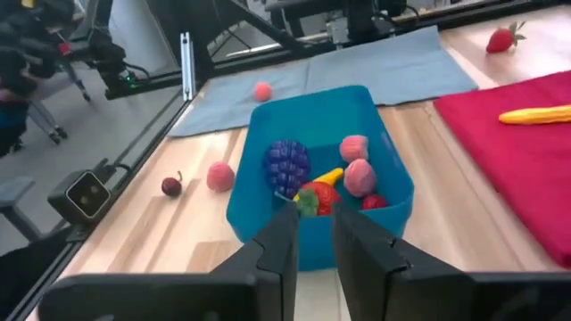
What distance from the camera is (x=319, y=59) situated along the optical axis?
57.5cm

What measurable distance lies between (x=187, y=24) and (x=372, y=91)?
1.394ft

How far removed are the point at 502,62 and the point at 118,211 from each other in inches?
21.72

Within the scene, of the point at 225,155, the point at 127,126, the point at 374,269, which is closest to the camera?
the point at 374,269

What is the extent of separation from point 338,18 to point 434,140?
0.46 metres

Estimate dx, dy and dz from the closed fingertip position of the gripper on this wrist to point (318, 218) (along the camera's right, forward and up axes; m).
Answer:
(0.009, 0.067, -0.015)

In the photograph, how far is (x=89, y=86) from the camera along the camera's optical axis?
139.40 inches

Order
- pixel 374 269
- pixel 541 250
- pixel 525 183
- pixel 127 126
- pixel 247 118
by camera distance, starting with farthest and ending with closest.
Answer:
pixel 127 126 → pixel 247 118 → pixel 525 183 → pixel 541 250 → pixel 374 269

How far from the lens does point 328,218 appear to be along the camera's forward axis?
0.18 metres

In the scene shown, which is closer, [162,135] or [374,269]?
[374,269]

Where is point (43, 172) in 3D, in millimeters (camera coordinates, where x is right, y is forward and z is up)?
(-1967, 2325, -80)

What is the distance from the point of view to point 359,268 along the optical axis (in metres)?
0.07

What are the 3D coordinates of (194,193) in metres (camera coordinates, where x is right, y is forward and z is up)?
(-0.106, 0.337, -0.036)

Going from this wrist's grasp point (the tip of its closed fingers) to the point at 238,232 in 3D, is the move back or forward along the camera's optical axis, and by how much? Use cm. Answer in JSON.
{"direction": "forward", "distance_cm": 8.8}

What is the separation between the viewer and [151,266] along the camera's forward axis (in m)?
0.27

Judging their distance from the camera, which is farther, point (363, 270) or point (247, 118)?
point (247, 118)

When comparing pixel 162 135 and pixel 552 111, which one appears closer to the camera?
pixel 552 111

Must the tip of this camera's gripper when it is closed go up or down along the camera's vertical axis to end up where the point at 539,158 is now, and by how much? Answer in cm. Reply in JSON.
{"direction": "up", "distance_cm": 2.2}

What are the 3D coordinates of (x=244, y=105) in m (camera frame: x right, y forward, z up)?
(-0.070, 0.492, 0.097)

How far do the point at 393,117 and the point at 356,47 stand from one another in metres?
0.25

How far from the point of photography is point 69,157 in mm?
2443

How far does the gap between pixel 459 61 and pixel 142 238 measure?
50.2cm

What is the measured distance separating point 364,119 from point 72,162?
2.72 m

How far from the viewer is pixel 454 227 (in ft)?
0.73

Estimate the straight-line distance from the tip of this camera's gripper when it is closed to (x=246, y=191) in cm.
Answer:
13.4

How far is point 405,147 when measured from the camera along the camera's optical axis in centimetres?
31.4

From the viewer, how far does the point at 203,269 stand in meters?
0.25
